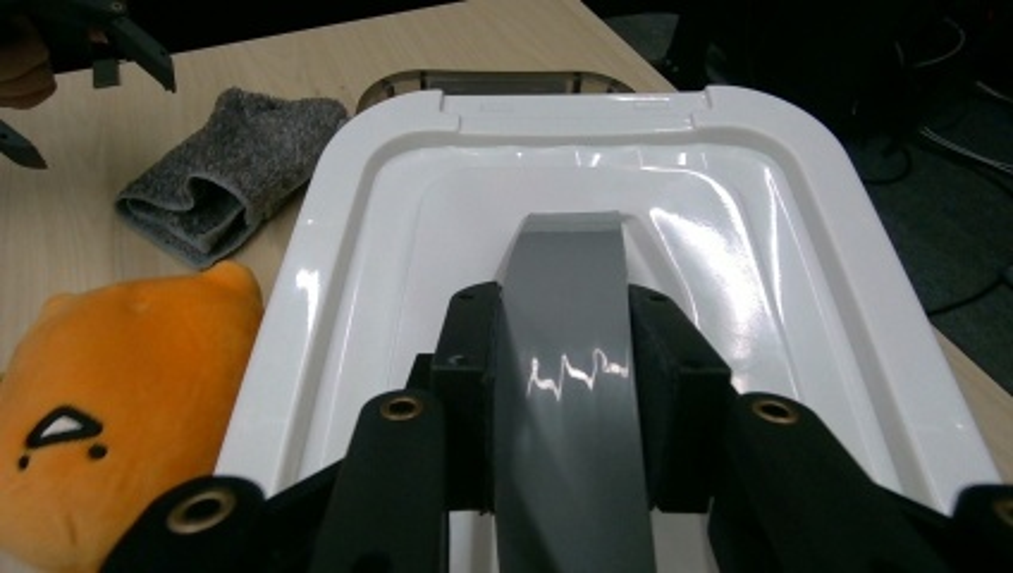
In terms of distance from the viewer, the plush is, compared with the towel at <244, 153>, closer.
Toward the plush, the towel at <244, 153> must move in the image in this vertical direction: down.
For the towel at <244, 153> to be centred across the width of the image, it must move to the right.
